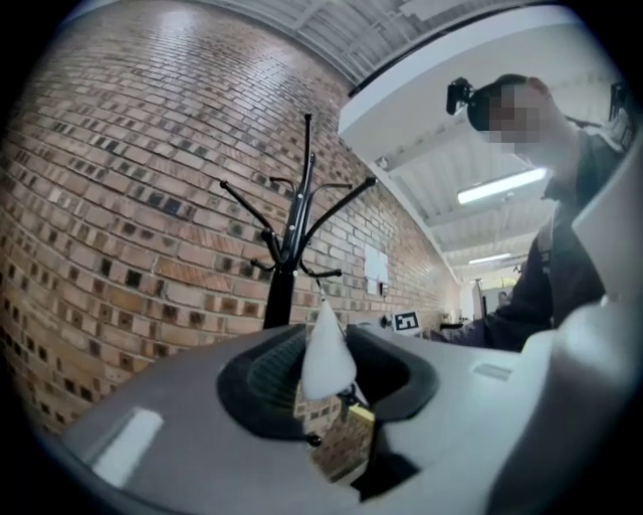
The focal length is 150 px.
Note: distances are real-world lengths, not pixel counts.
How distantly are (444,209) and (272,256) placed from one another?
10.088 ft

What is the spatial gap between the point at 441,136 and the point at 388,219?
109.3 cm

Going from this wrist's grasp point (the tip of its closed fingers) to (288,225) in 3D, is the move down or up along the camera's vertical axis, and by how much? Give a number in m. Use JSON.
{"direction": "up", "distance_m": 0.116}

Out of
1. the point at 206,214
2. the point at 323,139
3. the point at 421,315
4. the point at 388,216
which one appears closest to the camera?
the point at 206,214

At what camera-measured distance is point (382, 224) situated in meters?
1.17

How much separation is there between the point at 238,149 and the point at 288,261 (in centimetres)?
56.2

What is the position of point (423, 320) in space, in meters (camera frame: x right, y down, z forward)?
(1.158, 0.792, 1.498)

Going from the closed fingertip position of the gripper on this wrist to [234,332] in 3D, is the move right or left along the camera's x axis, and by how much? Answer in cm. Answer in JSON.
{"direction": "left", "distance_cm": 28.8}

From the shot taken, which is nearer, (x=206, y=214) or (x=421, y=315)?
(x=206, y=214)

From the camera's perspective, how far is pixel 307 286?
609mm

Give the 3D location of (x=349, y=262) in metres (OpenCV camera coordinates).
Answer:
(0.133, 0.050, 0.806)

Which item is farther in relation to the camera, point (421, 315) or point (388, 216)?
point (421, 315)

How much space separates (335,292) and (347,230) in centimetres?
35.4

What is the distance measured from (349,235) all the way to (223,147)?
2.429 ft

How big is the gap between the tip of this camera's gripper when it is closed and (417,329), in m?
0.27

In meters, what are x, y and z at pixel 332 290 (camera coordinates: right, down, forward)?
(0.036, 0.175, 0.691)

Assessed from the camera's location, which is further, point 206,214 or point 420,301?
point 420,301

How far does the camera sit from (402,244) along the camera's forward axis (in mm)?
1381

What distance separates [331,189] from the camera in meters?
0.83

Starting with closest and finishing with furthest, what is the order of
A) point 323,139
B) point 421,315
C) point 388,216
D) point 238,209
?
point 238,209, point 323,139, point 388,216, point 421,315

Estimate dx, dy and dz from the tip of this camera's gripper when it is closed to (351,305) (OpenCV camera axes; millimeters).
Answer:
(131, 220, 645)

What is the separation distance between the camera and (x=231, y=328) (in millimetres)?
396

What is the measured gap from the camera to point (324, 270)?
683 mm

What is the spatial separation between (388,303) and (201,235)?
43.96 inches

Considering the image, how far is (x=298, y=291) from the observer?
57.8 centimetres

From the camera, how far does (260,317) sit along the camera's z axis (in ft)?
1.52

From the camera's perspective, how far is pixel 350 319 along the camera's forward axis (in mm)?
731
